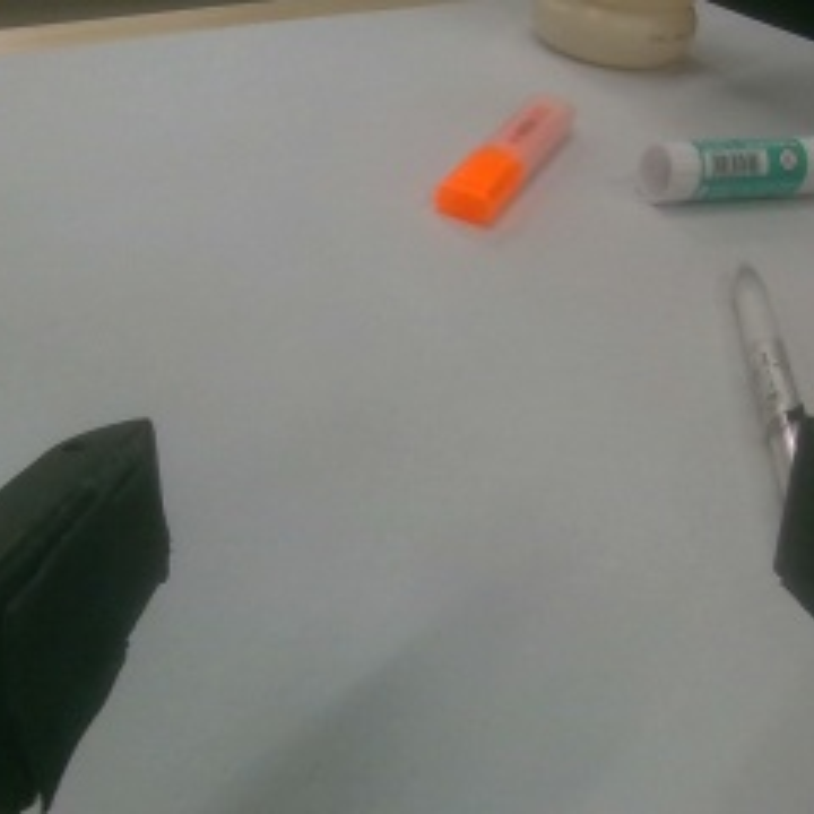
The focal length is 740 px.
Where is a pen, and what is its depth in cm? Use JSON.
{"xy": [768, 361], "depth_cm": 23.6}
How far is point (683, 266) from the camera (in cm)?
28.6
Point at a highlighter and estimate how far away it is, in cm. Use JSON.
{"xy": [476, 191], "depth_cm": 28.5}
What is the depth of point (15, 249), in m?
0.24
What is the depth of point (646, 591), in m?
0.17
